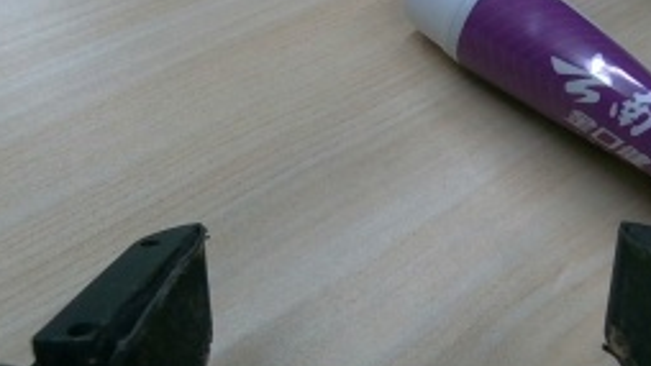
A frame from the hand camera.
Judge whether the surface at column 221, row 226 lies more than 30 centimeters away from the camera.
No
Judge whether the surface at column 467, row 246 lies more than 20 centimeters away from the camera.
No
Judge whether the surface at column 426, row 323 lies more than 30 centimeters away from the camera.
No
